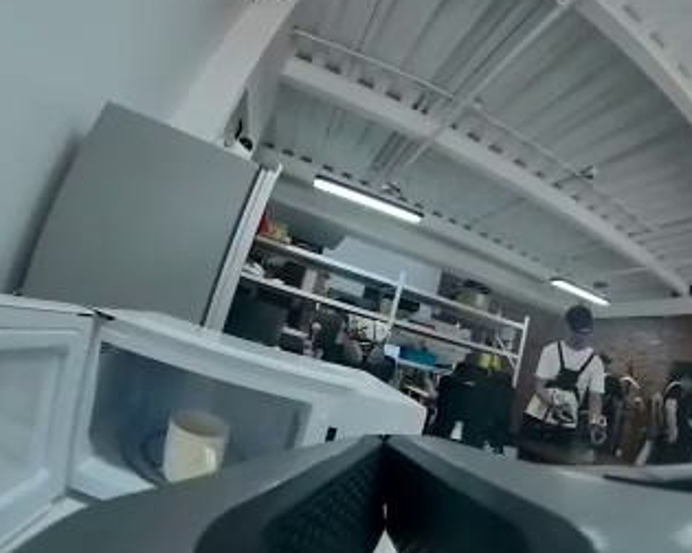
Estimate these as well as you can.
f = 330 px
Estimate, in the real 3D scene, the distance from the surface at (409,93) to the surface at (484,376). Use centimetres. 239.8
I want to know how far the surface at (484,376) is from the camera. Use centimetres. 262.8
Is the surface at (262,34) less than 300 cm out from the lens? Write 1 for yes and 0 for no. 1
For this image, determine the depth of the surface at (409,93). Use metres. 2.287
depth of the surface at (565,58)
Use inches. 58.7
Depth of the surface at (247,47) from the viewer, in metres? 1.583
